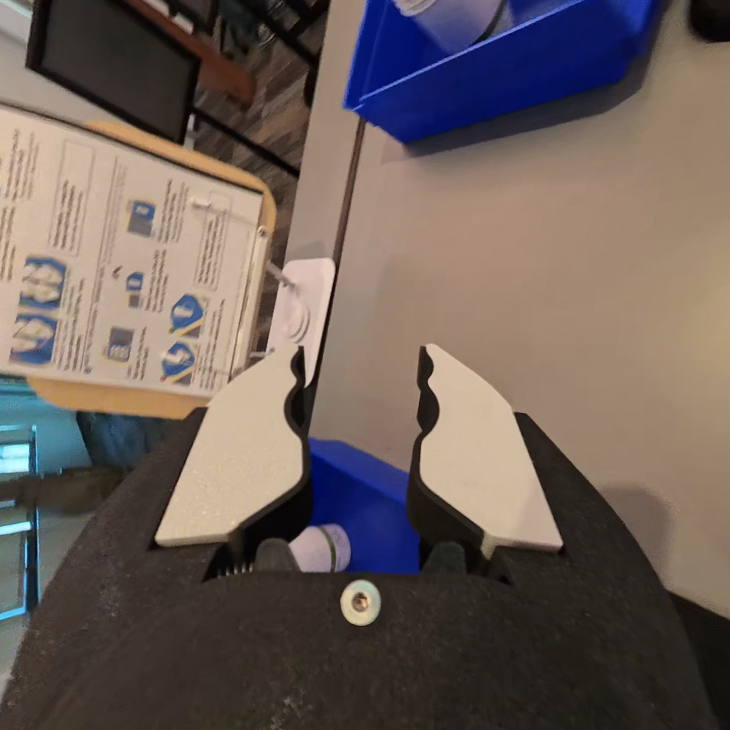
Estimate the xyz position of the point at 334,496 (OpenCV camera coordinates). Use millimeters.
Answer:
(-46, 195, 495)

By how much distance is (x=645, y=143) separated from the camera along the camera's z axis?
0.939 ft

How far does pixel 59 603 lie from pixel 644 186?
41.0cm

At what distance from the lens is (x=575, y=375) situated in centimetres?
30.3

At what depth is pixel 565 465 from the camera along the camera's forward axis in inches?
3.04

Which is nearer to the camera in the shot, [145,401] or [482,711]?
[482,711]

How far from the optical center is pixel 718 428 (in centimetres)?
23.8

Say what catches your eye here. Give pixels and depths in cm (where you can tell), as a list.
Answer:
- grey table (571, 314): 31.1 cm
- green band (333, 552)
- blue bin (367, 487)
- printed sheet (108, 262): 39.8 cm

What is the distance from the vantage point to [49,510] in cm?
424.3

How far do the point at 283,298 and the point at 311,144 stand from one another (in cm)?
30.3

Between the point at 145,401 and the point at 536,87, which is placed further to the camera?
the point at 145,401

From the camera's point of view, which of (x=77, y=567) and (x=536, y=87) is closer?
(x=77, y=567)

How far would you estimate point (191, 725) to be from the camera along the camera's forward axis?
0.125ft

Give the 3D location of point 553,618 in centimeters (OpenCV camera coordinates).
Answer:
(2.7, 3.7, 4.8)

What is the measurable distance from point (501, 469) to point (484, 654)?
3.8 cm

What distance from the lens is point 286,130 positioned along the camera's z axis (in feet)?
7.258

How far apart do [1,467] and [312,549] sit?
6.598 m

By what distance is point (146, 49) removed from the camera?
2.718 feet
